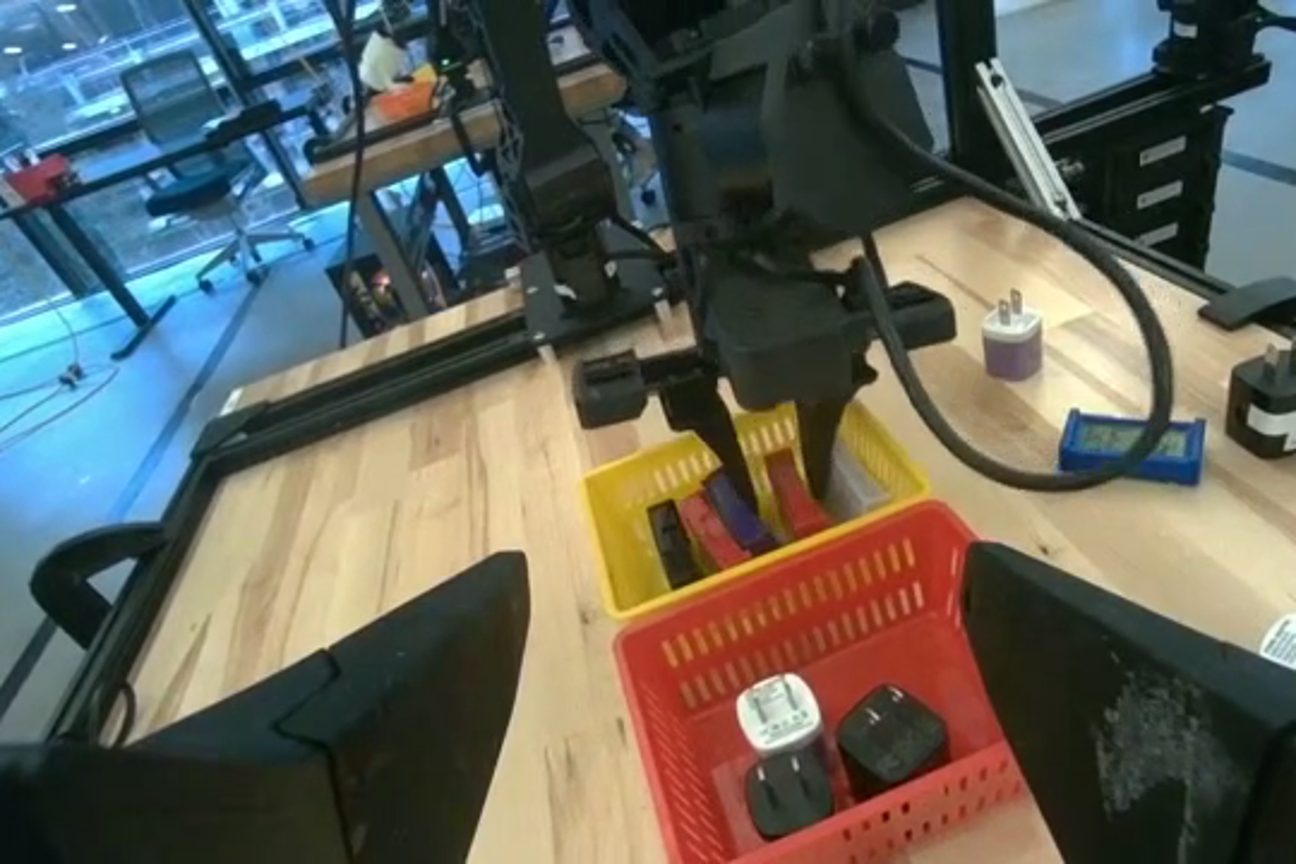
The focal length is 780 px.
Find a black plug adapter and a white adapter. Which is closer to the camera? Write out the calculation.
Black plug adapter: at (896, 745), depth ~ 26.9 cm
White adapter: at (778, 704), depth ~ 29.9 cm
Comparison: 26.9 < 29.9
Answer: black plug adapter
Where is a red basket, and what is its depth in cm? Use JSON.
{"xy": [841, 615], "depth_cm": 34.1}
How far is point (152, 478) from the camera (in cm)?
277.3
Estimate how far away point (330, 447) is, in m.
0.668
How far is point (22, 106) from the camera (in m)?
3.810
